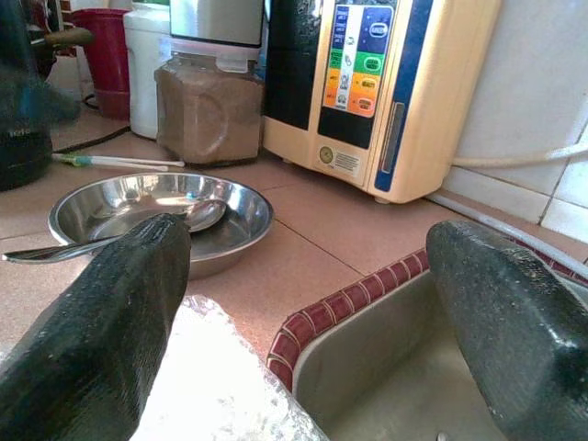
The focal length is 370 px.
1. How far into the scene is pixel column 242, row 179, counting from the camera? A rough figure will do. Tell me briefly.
44 centimetres from the camera.
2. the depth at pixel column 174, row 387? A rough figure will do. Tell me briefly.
Roughly 14 centimetres.
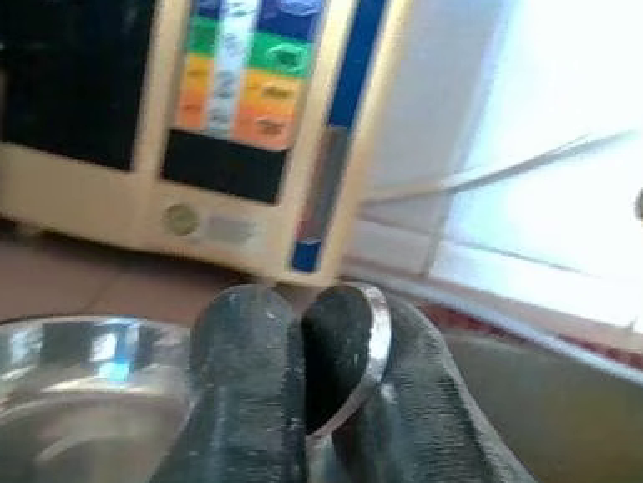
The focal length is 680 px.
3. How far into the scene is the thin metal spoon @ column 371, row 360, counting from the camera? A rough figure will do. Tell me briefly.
8 centimetres from the camera.
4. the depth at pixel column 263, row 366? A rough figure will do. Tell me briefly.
Roughly 8 centimetres.
